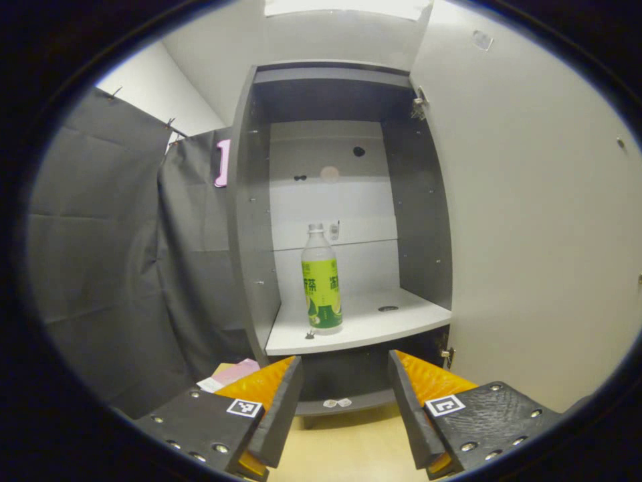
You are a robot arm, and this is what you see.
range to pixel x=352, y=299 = 57.4 cm.
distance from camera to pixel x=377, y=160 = 63.6 cm.
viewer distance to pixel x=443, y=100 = 28.2 cm.
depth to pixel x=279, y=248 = 60.9 cm.
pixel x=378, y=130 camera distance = 63.6 cm.
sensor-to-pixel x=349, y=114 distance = 57.8 cm.
